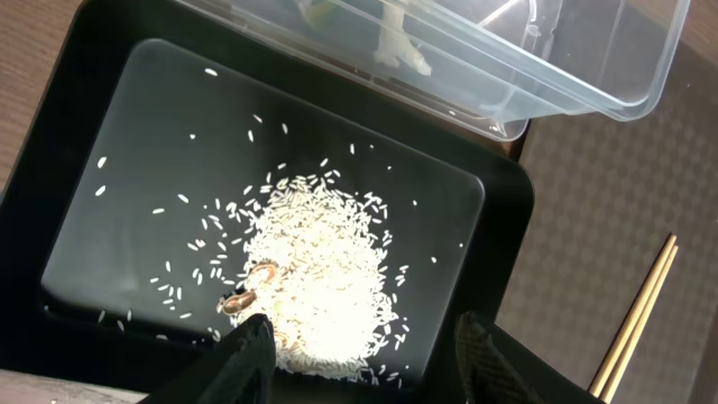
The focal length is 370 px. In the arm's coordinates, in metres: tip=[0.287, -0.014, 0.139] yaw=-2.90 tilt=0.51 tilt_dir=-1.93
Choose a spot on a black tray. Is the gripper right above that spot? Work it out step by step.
Black tray: pixel (58, 347)
Where the gripper would land: (291, 246)
Error right in the image ≈ -0.119 m
Error up in the image ≈ -0.046 m
Image right, in the arm's axes = (cos(yaw), sin(yaw)) = (cos(-2.90), sin(-2.90)) = (-0.971, -0.239)
Image up, in the arm's axes = (-sin(yaw), cos(yaw)) = (0.239, -0.971)
Move = error right × image right + error up × image up = -0.119 × (-0.971, -0.239) + (-0.046) × (0.239, -0.971) = (0.105, 0.073) m
Goal = tip + move = (0.287, -0.014) + (0.105, 0.073) = (0.392, 0.059) m
Distance to move = √(0.105² + 0.073²) = 0.128 m
Lined up (within 0.02 m)? 0.128 ≥ 0.02, so no
